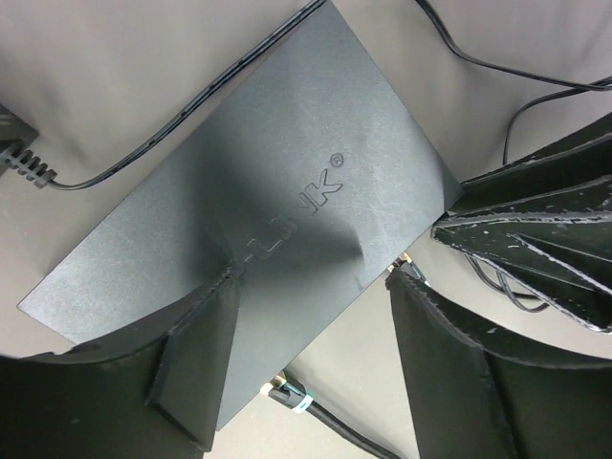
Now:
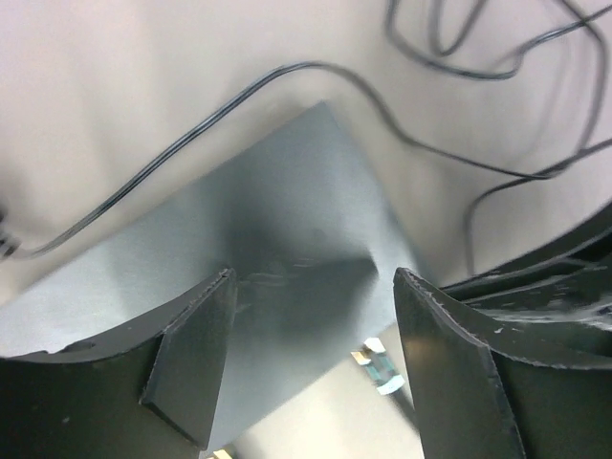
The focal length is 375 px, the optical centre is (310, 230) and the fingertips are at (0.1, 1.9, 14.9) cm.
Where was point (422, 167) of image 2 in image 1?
[470, 78]
